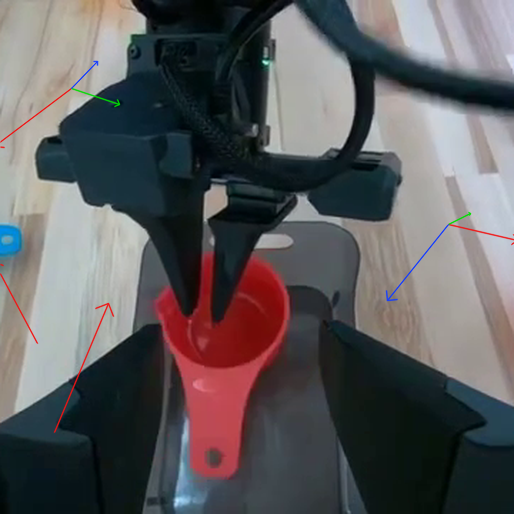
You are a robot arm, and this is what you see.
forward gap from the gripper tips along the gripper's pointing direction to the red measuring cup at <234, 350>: 18.8 centimetres
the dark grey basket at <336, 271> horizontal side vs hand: right
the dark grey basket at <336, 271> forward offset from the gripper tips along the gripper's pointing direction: 24.7 centimetres
